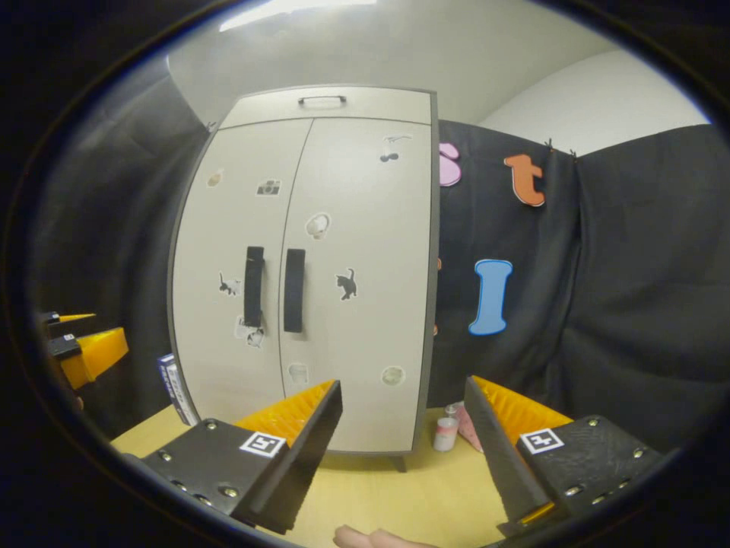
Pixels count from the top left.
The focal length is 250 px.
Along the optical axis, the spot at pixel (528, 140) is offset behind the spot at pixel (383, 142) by 35.4 centimetres.
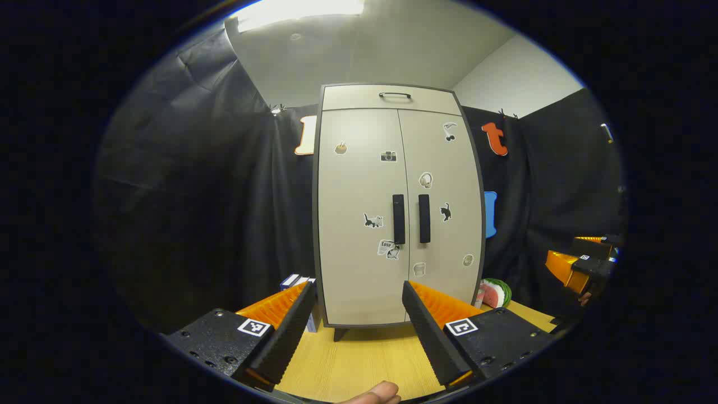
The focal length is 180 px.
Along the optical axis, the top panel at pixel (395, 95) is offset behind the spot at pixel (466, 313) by 42.9 centimetres.
